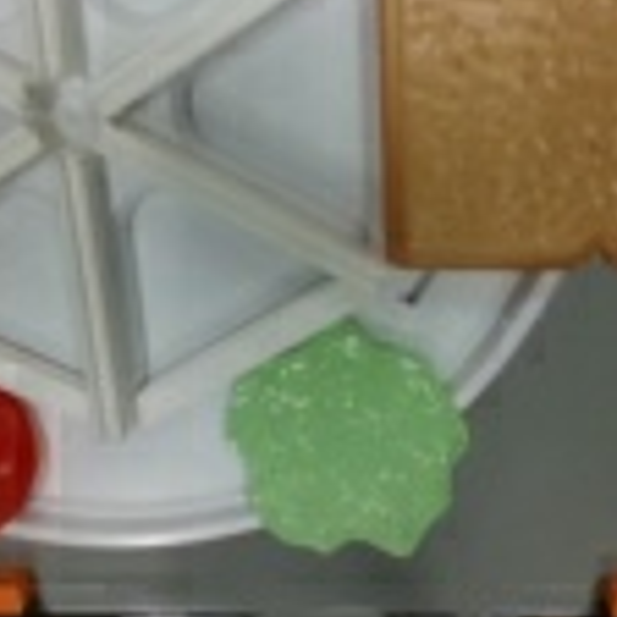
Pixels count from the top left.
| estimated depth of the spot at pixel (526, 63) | 0.20m |
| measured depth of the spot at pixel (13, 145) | 0.21m |
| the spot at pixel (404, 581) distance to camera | 0.38m |
